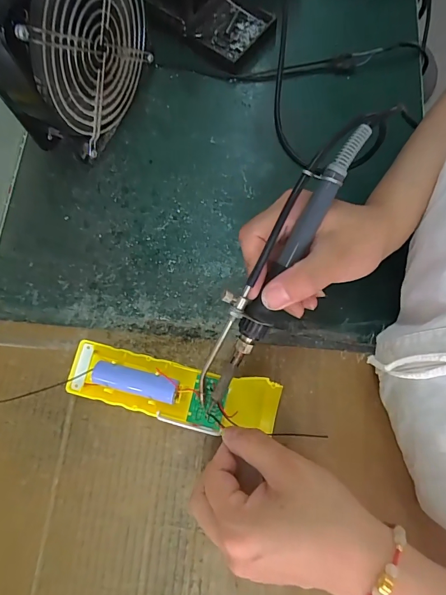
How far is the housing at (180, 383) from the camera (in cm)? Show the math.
Edges: (70, 370), (276, 415)
Physical span across the line of sight ≈ 15.6 cm
Apparent span = √((276 − 70)² + (415 − 370)²) = 211 px
Focal length ≈ 380 px
Depth = focal length × physical span ÷ apparent span = 380 × 15.6 ÷ 211 = 28.1 cm
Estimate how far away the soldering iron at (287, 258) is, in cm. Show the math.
Edges: (371, 128), (201, 403)
Physical span across the line of sight ≈ 20.7 cm
Apparent span = √((371 − 201)² + (403 − 128)²) = 323 px
Depth = focal length × physical span ÷ apparent span = 380 × 20.7 ÷ 323 = 24.4 cm
